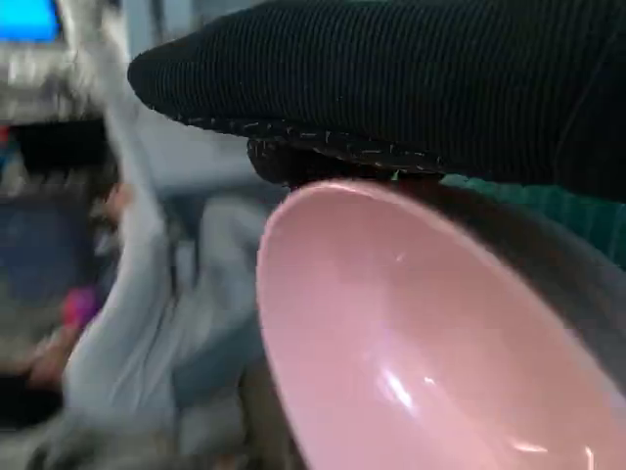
Could you estimate how far the bowl at x=411, y=353 is from the camera? A rough figure will do. About 15 cm from the camera.
Let me know the depth of the surface at x=397, y=365. A rough figure will do. The depth is 15 cm.
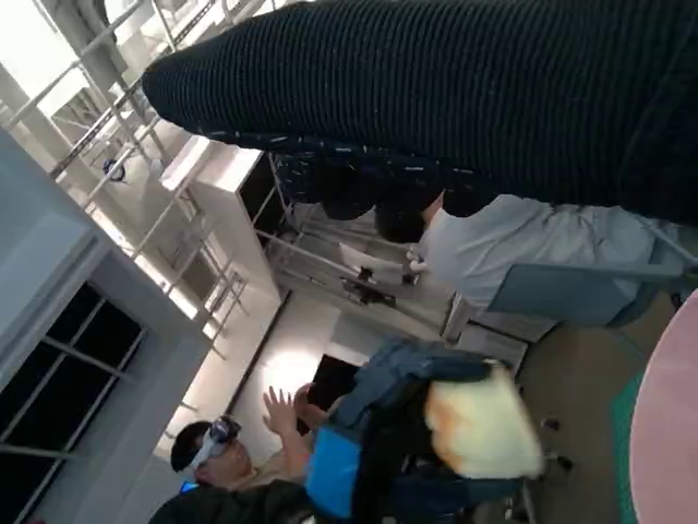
Could you estimate how far the roll at x=480, y=426 is from the camera? A rough figure will do. About 19 cm from the camera.
Let me know the depth of the surface at x=661, y=32. A rough figure will do. The depth is 7 cm.
